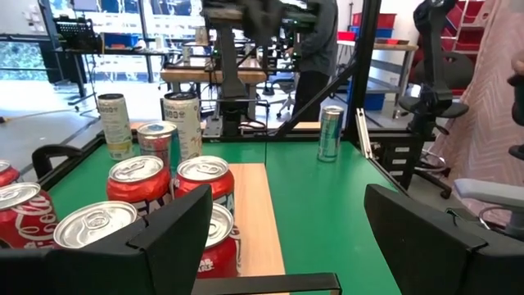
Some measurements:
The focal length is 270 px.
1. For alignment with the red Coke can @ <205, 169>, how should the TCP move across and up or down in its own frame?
left by 7.5 cm / down by 6.3 cm
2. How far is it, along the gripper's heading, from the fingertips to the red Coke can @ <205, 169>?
16.7 cm
